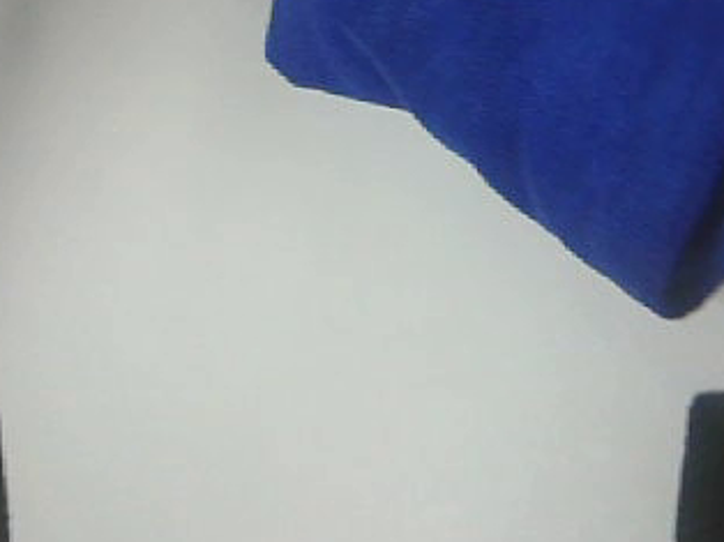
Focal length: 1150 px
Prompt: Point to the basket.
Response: basket not visible

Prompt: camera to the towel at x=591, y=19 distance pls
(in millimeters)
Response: 288

